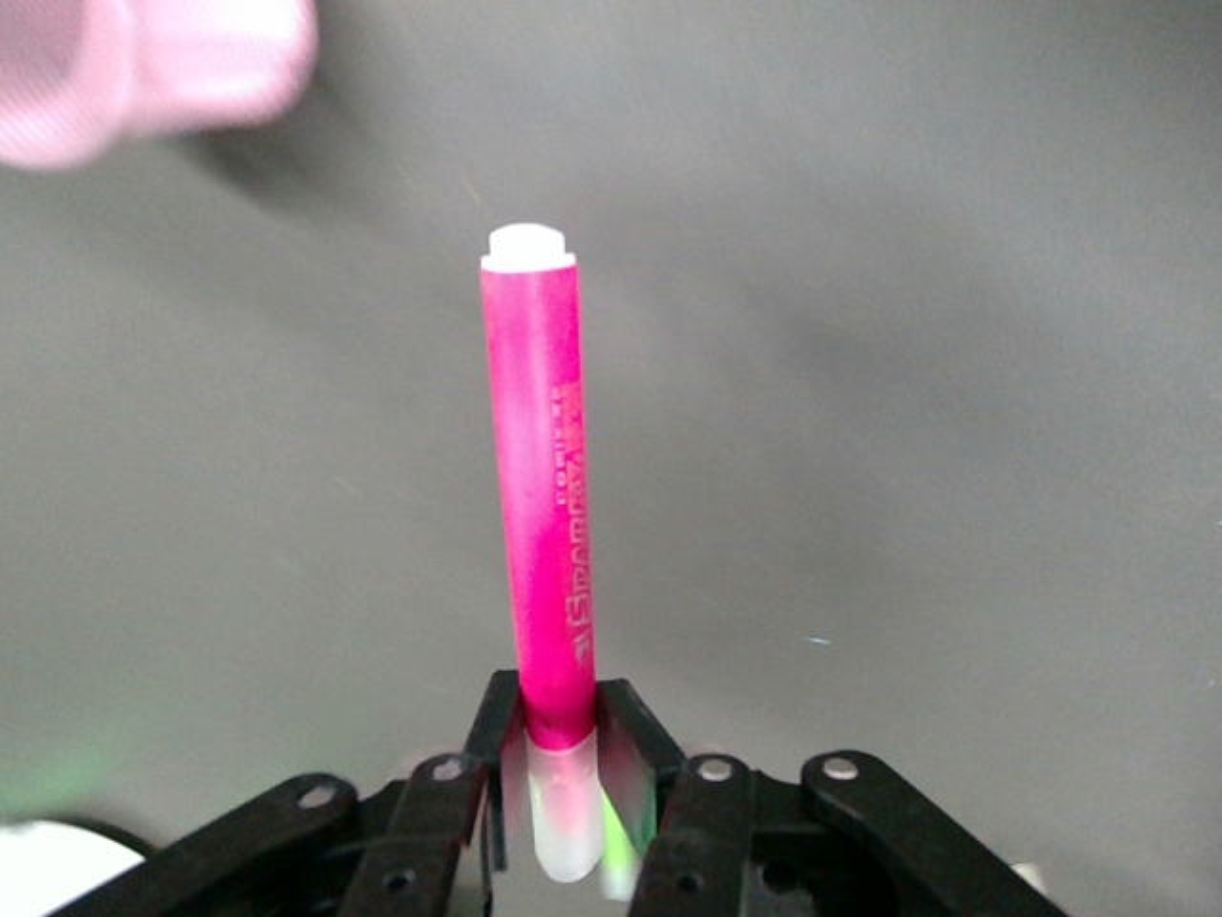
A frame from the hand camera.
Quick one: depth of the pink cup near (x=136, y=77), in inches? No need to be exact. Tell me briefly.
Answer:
The pink cup near (x=136, y=77) has a depth from the camera of 10 in.
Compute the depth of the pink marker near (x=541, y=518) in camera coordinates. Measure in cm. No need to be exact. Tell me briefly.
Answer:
The depth of the pink marker near (x=541, y=518) is 12 cm.
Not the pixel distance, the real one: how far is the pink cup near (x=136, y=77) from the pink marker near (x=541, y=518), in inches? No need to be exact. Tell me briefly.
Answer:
Going straight from the pink cup near (x=136, y=77) to the pink marker near (x=541, y=518) covers 9 in.
